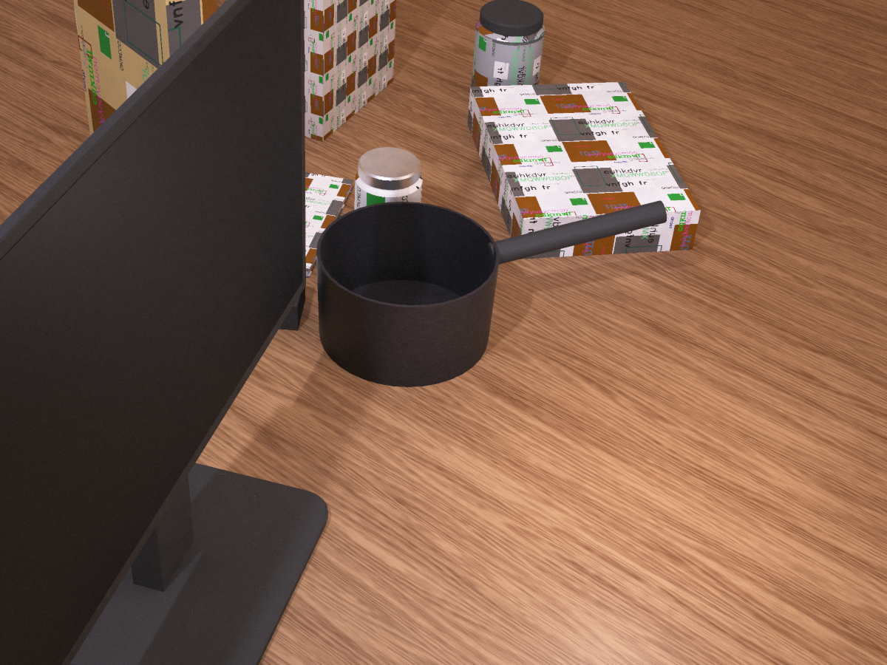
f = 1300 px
<question>Who is nearer to the camera, the pot at 423,273 or the jar at 508,44?</question>
<answer>pot</answer>
<question>Work out how far pixel 199,536 is from the camera's viewpoint. I need it in m. Digits only.</question>
<answer>1.04</answer>
<question>So how far away from us is the box at 578,163 in this picture? I need it in m. Digits only.</question>
<answer>1.44</answer>
<question>How much distance lies between pixel 199,536 and the jar at 508,44, point to point? I need it in m. Digits only.</question>
<answer>0.79</answer>
<question>I need to know: is pixel 26,536 nearer the camera than pixel 515,70 is?</question>
<answer>Yep.</answer>
<question>what depth is pixel 464,16 at
I need it in m. Digits only.</question>
<answer>1.83</answer>
<question>Could you figure out which of pixel 560,123 and pixel 154,595 is farther away?</question>
<answer>pixel 560,123</answer>
